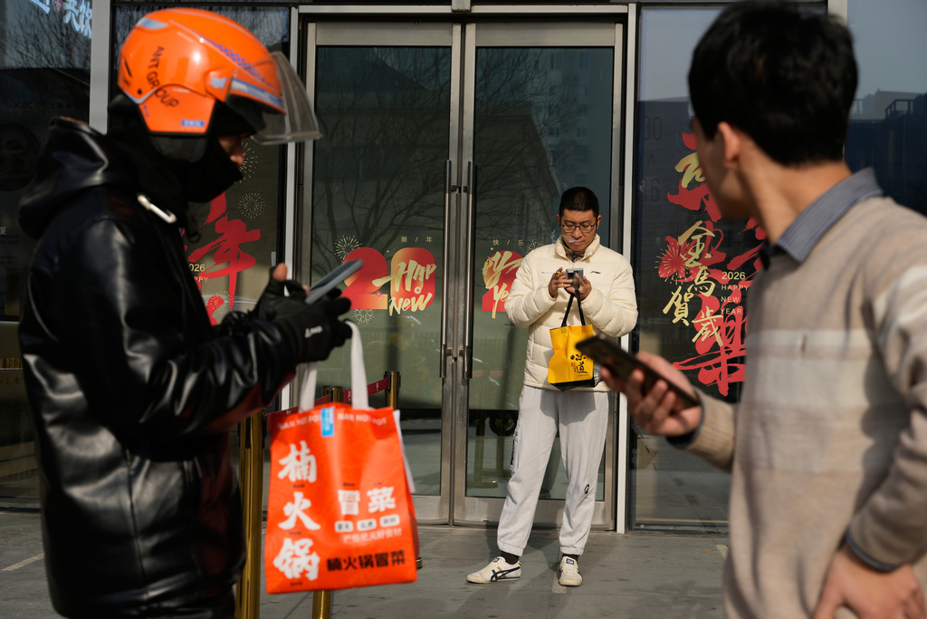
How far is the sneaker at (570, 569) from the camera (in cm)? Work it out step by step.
Edge pixels: (569, 556), (569, 586)
Real span parallel to the image plane ≈ 13.4 cm
Span in pixels = 586 − 556 = 30 px
Focal length ≈ 1490 px
Depth = focal length × real span ÷ span in pixels = 1490 × 13.4 ÷ 30 = 665.5 cm
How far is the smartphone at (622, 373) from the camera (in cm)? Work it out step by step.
Edge pixels: (581, 341), (692, 407)
Real span parallel to the image plane ≈ 17.1 cm
Span in pixels = √((692 − 581)² + (407 − 341)²) = 129 px
Depth = focal length × real span ÷ span in pixels = 1490 × 17.1 ÷ 129 = 197.5 cm
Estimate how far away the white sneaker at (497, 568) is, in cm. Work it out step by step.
Edge pixels: (466, 576), (521, 570)
Real span parallel to the image plane ≈ 24.0 cm
Span in pixels = √((521 − 466)² + (576 − 570)²) = 55 px
Depth = focal length × real span ÷ span in pixels = 1490 × 24.0 ÷ 55 = 650.2 cm
